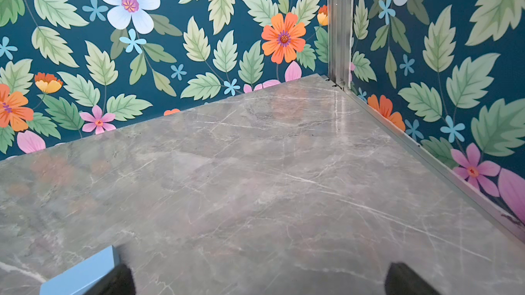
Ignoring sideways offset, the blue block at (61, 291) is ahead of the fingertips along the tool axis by 79 mm.
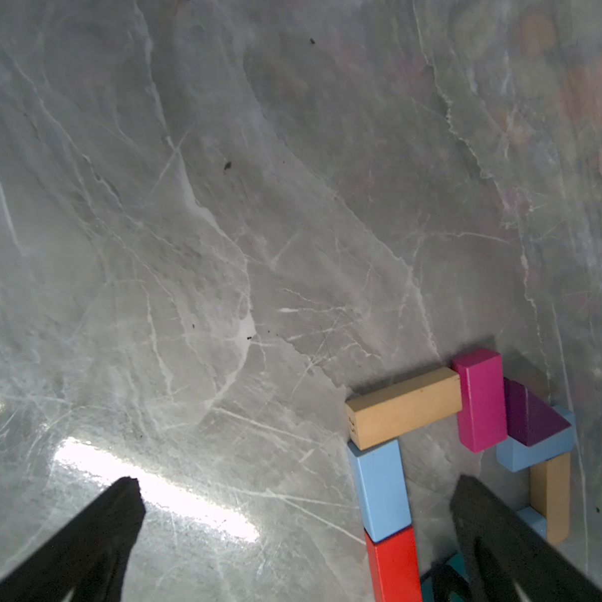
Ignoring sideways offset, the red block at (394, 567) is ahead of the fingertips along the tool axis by 63 mm.
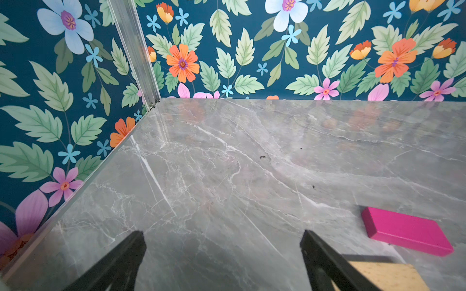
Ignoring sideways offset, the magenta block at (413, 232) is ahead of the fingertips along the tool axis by 45 mm.
